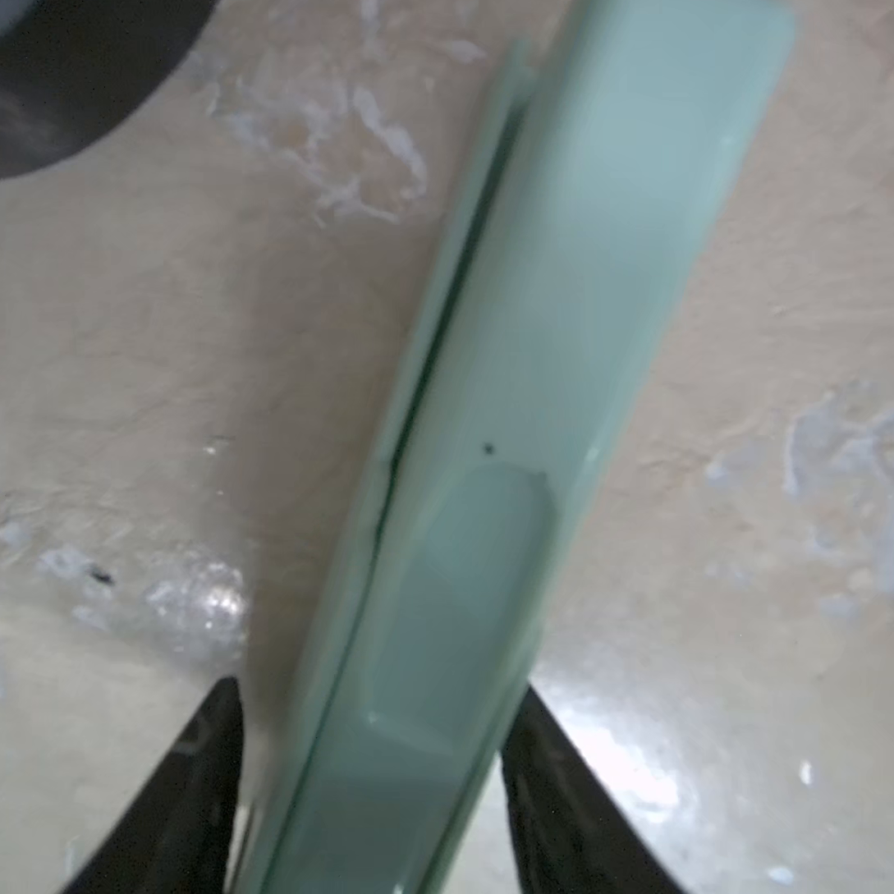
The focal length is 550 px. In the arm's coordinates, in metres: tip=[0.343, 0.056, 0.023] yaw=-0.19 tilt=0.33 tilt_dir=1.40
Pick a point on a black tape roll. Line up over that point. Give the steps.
Black tape roll: at (2, 47)
Going straight down, the gripper lands at: (384, 674)
Offset right in the image ~ -0.043 m
Offset up in the image ~ 0.091 m
Image right, in the arm's axes = (cos(yaw), sin(yaw)) = (cos(-0.19), sin(-0.19)) = (0.982, -0.189)
Image up, in the arm's axes = (-sin(yaw), cos(yaw)) = (0.189, 0.982)
Move = offset right * image right + offset up * image up = -0.043 * (0.982, -0.189) + 0.091 * (0.189, 0.982) = (-0.025, 0.097) m
New position = tip + move = (0.343, 0.056) + (-0.025, 0.097) = (0.318, 0.153) m
Distance to move = sqrt((-0.025)**2 + 0.097**2) = 0.100 m
Lined up before the move (within 0.02 m)? 0.100 >= 0.02, so no
